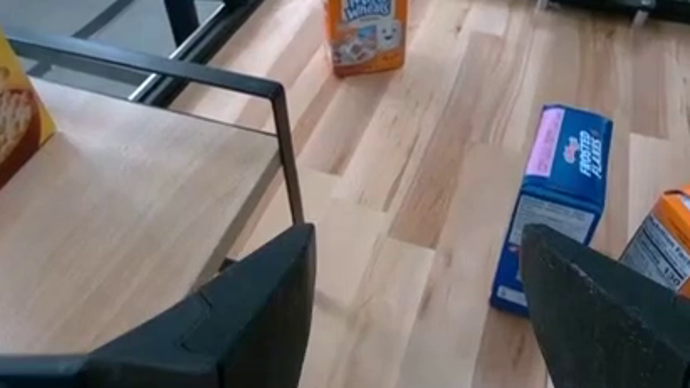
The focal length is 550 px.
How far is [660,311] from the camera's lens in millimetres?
68

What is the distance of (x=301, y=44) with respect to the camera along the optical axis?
57.5cm

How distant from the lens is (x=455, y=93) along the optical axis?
0.51 metres

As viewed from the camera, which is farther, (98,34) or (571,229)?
(98,34)

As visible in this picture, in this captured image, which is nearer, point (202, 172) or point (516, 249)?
point (202, 172)

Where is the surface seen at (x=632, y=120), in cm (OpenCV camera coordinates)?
(26.3, -6.7, 47.8)

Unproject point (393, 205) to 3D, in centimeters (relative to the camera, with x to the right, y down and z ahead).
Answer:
(3.9, 0.9, 42.7)

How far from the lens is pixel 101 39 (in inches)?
85.00

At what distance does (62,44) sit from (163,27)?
2088mm

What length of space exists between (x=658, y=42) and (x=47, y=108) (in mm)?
571

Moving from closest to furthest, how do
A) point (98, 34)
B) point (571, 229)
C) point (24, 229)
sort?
point (24, 229) → point (571, 229) → point (98, 34)

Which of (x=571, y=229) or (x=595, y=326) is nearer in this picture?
(x=595, y=326)

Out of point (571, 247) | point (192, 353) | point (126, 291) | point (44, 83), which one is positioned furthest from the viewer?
point (44, 83)

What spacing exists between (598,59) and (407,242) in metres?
0.31

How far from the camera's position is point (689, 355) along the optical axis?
5.8cm

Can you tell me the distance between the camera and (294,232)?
10.2 cm

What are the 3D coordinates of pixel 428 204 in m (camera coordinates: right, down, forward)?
(0.067, 0.007, 0.427)

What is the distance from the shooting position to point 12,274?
0.734ft

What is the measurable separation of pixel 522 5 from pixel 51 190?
0.54 meters

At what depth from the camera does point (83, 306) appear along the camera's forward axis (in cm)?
21.3

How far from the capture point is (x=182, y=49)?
0.55 metres

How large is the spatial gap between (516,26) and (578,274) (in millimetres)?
561

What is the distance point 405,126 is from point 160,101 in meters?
0.23
